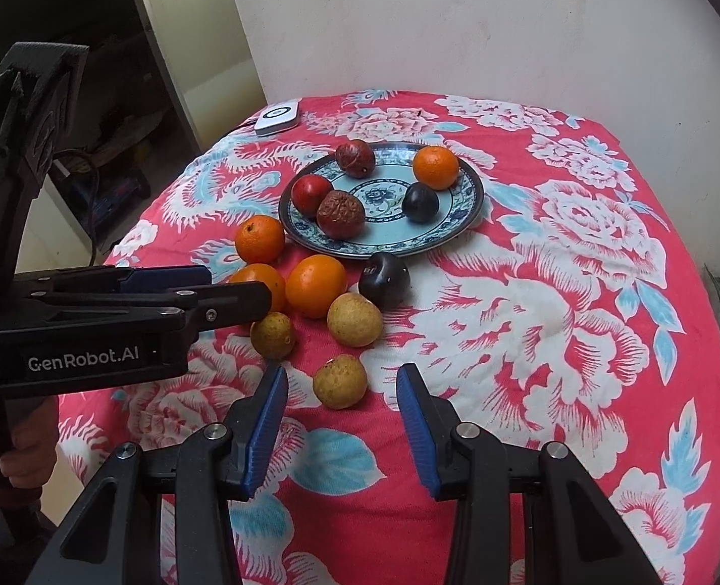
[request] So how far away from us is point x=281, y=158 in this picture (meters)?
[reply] Around 0.301 metres
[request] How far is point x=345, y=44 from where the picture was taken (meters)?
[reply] Around 0.353 metres
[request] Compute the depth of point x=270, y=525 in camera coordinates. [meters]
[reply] Around 0.101 metres
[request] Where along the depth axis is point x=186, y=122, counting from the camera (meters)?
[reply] Around 1.173 metres
